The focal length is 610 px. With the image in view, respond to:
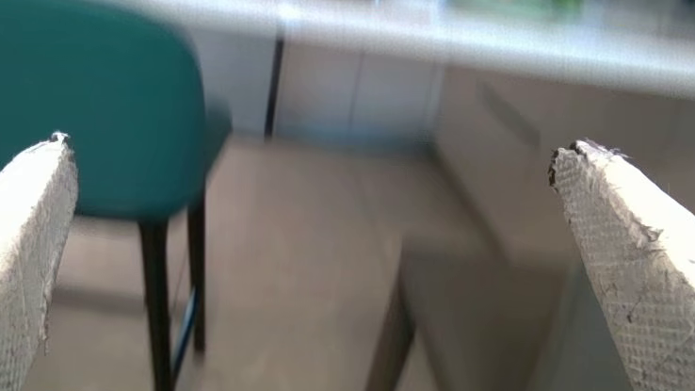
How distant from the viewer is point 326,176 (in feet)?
7.678

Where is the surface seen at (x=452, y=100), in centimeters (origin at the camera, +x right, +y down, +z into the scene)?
(41.2, -38.5, 254.4)

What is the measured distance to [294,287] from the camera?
1.663 metres

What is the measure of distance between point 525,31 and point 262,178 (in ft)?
5.018

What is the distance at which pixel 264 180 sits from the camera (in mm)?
2222

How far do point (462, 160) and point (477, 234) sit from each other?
0.349 m

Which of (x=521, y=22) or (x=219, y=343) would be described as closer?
(x=521, y=22)

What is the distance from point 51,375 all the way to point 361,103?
5.950 ft

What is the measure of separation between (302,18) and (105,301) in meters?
0.990

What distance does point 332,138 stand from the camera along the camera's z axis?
2.728 meters

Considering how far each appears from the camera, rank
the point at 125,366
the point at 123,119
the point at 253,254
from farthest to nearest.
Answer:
1. the point at 253,254
2. the point at 125,366
3. the point at 123,119

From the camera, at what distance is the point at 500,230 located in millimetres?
1997

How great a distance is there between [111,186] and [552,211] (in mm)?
1258

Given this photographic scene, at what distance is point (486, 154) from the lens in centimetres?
217.4

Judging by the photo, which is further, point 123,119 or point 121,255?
point 121,255

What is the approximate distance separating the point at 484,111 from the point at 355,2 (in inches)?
57.25

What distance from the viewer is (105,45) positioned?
0.640m

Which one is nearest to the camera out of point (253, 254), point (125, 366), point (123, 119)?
point (123, 119)

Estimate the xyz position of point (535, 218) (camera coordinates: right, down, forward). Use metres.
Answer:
(0.513, 0.063, 1.785)

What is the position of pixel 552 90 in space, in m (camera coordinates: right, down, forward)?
(0.555, -0.289, 1.771)

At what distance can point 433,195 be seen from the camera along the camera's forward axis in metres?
2.373

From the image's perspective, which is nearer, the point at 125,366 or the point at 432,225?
the point at 125,366

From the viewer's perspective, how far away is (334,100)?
8.771ft
